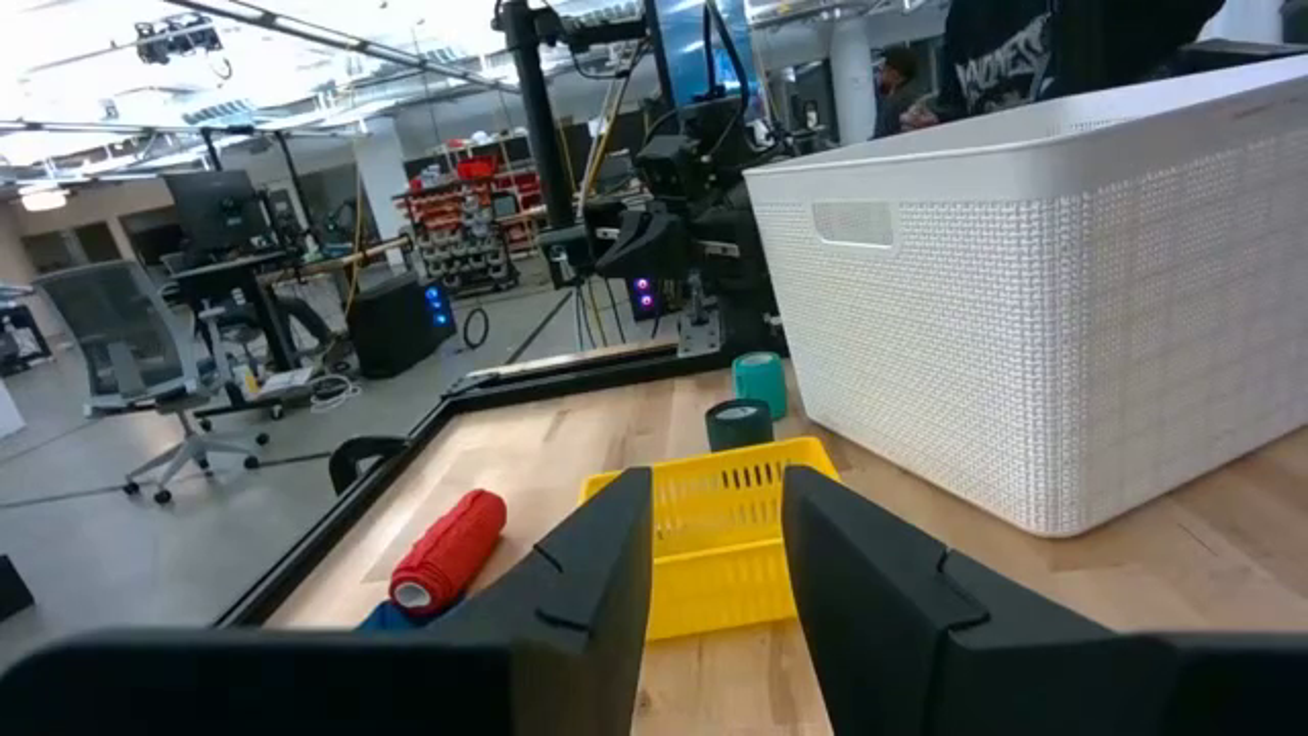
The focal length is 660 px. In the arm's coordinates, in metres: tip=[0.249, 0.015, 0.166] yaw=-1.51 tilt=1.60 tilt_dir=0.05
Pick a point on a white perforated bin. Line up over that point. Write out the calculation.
White perforated bin: pixel (1037, 258)
Where the gripper would land: below the picture
Gap right in the picture ≈ 0.156 m
Gap up in the picture ≈ 0.198 m
Picture right, in the arm's axes = (cos(yaw), sin(yaw)) = (cos(-1.51), sin(-1.51)) = (0.061, -0.998)
Picture up, in the arm's axes = (-sin(yaw), cos(yaw)) = (0.998, 0.061)
Move = gap right × picture right + gap up × picture up = 0.156 × (0.061, -0.998) + 0.198 × (0.998, 0.061) = (0.207, -0.144) m
Goal = tip + move = (0.249, 0.015) + (0.207, -0.144) = (0.456, -0.129) m
Distance to move = √(0.207² + (-0.144)²) = 0.252 m
Lined up before the move (within 0.02 m)? 0.252 ≥ 0.02, so no
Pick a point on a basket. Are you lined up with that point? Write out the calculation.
Basket: pixel (720, 589)
Where the gripper would land: below the picture
Gap right in the picture ≈ -0.014 m
Gap up in the picture ≈ 0.187 m
Picture right, in the arm's axes = (cos(yaw), sin(yaw)) = (cos(-1.51), sin(-1.51)) = (0.061, -0.998)
Picture up, in the arm's axes = (-sin(yaw), cos(yaw)) = (0.998, 0.061)
Move = gap right × picture right + gap up × picture up = -0.014 × (0.061, -0.998) + 0.187 × (0.998, 0.061) = (0.186, 0.025) m
Goal = tip + move = (0.249, 0.015) + (0.186, 0.025) = (0.435, 0.040) m
Distance to move = √(0.186² + 0.025²) = 0.188 m
Lined up (within 0.02 m)? 0.188 ≥ 0.02, so no
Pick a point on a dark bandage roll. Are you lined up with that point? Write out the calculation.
Dark bandage roll: pixel (738, 420)
Where the gripper would land: below the picture
Gap right in the picture ≈ 0.018 m
Gap up in the picture ≈ 0.350 m
Picture right, in the arm's axes = (cos(yaw), sin(yaw)) = (cos(-1.51), sin(-1.51)) = (0.061, -0.998)
Picture up, in the arm's axes = (-sin(yaw), cos(yaw)) = (0.998, 0.061)
Move = gap right × picture right + gap up × picture up = 0.018 × (0.061, -0.998) + 0.350 × (0.998, 0.061) = (0.350, 0.003) m
Goal = tip + move = (0.249, 0.015) + (0.350, 0.003) = (0.599, 0.018) m
Distance to move = √(0.350² + 0.003²) = 0.350 m
Lined up (within 0.02 m)? 0.350 ≥ 0.02, so no
